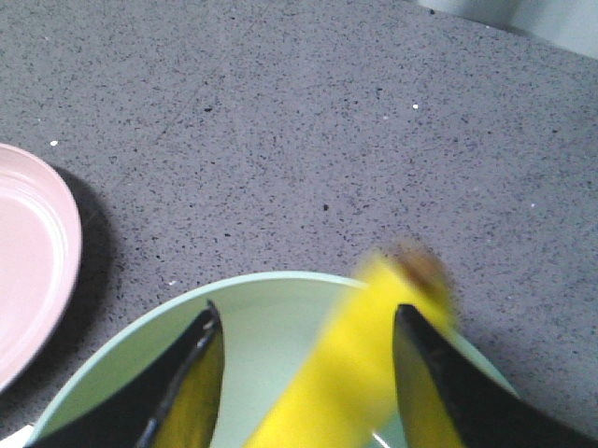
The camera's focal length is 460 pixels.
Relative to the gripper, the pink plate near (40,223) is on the left.
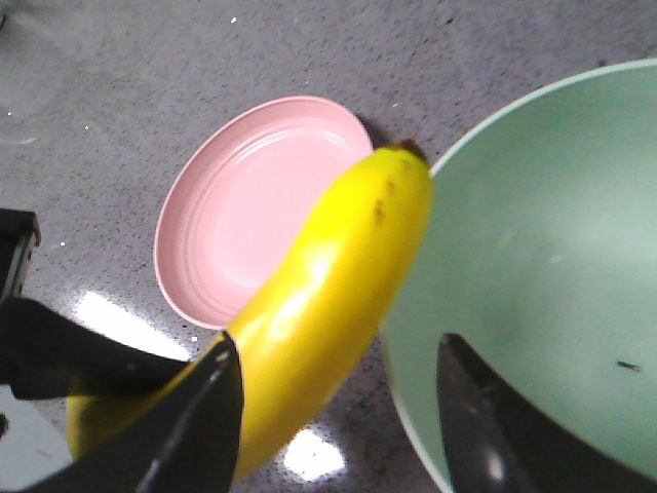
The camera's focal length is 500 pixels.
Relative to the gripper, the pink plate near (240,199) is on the left.
